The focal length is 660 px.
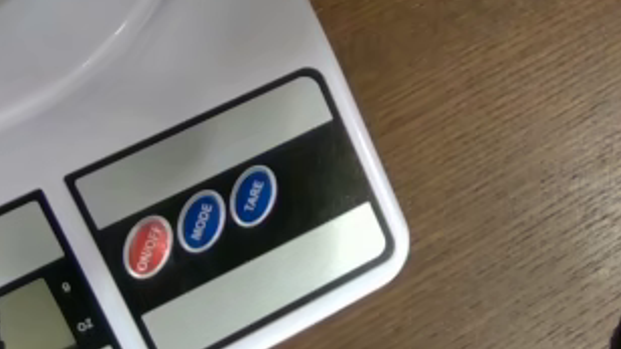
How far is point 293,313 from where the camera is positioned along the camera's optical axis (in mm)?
175

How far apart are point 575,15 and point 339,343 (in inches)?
4.97

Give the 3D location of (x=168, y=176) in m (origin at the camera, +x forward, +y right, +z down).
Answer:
(0.163, -0.035, 0.000)

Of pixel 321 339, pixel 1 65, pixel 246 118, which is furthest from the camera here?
pixel 321 339

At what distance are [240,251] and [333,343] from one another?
0.143ft

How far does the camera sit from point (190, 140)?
0.164m

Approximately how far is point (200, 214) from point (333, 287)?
4.0 cm

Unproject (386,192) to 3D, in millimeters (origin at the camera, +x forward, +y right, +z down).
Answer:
(177, 20, 5)

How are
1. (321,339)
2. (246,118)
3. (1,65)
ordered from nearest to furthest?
(1,65) → (246,118) → (321,339)

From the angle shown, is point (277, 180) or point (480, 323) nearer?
point (277, 180)

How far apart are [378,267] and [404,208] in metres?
0.024

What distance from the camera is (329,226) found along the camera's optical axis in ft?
0.571

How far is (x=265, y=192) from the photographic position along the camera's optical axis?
16.9 cm

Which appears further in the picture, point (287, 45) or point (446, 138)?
point (446, 138)

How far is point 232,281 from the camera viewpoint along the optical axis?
0.170 m

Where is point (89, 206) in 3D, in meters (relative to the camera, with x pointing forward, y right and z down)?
(0.160, -0.053, 0.008)

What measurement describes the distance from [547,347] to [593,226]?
0.040 meters

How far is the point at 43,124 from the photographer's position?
156 mm

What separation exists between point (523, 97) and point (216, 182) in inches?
3.95

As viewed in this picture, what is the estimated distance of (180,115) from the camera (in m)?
0.163

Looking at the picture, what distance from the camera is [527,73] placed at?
0.665ft

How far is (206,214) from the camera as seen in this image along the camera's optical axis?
6.56 inches

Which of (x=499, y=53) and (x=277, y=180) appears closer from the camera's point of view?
(x=277, y=180)
